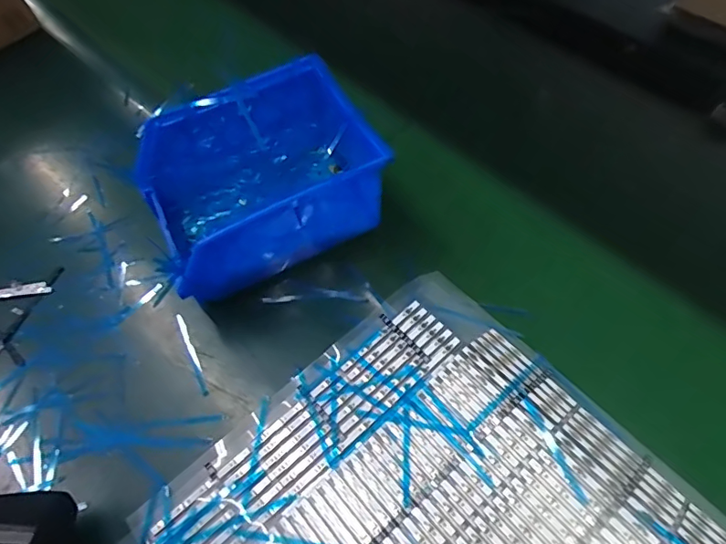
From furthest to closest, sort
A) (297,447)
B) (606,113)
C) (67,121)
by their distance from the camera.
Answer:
1. (67,121)
2. (606,113)
3. (297,447)

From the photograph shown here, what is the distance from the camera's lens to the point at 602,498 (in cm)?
24.3

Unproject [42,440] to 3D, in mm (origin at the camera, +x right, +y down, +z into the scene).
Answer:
(-184, 96, 288)

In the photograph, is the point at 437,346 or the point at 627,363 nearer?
the point at 437,346

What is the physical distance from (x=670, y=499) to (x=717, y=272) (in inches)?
13.31

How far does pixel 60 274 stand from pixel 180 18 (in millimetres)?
920

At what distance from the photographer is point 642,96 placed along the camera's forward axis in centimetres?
47.4

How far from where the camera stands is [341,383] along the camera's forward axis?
28.7cm

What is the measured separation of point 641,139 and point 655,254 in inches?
4.50

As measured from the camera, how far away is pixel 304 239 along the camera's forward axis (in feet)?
1.02

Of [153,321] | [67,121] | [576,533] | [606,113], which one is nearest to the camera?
[576,533]

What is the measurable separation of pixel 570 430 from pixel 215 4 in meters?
1.28

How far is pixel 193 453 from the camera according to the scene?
276mm

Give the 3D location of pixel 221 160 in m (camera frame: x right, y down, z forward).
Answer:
(-0.096, -0.076, 0.342)

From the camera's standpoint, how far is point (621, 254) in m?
0.52

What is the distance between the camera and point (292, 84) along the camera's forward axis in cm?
33.4

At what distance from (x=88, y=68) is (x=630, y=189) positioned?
63.2 cm

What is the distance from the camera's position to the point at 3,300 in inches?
13.34

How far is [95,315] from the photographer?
12.93 inches

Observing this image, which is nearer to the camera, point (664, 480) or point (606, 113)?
point (664, 480)

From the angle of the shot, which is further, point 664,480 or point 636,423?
point 636,423

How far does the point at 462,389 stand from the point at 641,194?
34.3cm

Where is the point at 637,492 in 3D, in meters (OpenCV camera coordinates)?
(0.131, 0.105, 0.245)
